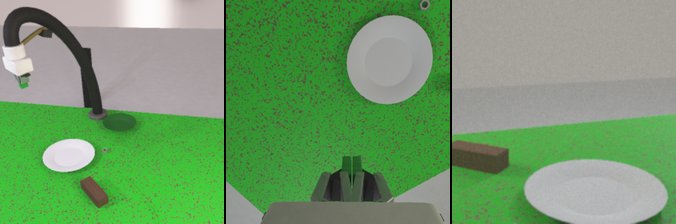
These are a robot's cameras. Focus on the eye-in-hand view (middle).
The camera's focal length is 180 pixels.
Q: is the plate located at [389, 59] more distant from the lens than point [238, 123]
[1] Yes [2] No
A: [2] No
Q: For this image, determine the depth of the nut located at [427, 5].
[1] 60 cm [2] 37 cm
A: [2] 37 cm
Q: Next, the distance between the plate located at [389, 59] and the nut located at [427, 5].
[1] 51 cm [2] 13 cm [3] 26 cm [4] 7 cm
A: [2] 13 cm
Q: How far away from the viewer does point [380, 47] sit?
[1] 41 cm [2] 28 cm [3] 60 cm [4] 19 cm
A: [1] 41 cm
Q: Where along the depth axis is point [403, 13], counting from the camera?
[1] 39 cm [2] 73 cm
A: [1] 39 cm
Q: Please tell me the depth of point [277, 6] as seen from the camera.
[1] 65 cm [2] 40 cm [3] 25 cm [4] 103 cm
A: [2] 40 cm
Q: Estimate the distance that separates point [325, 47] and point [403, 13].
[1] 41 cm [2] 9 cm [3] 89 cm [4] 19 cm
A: [4] 19 cm
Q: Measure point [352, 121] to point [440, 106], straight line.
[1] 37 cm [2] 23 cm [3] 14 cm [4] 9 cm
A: [2] 23 cm
